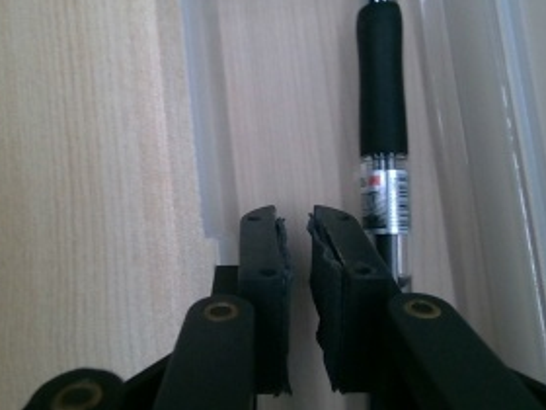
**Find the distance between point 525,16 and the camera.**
4.6 inches from the camera.

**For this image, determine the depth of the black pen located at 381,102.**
I'd estimate 3.5 inches.

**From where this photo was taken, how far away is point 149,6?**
Approximately 4.7 inches.

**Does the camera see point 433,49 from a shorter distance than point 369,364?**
no

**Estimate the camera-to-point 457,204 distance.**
Depth: 4.4 inches.

